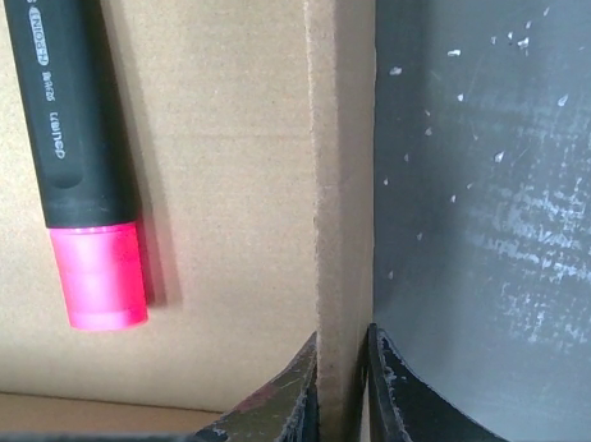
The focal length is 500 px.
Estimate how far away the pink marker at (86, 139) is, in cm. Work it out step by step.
Physical span ≈ 2.4 cm
Endpoints: (33, 150), (123, 132)
Span in pixels = √((123 − 33)² + (150 − 132)²) = 92 px
Depth = focal length × physical span / span in pixels = 500 × 2.4 / 92 = 13.0 cm
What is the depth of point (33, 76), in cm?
13.2
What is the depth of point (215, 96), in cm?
14.1
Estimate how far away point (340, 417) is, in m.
0.10
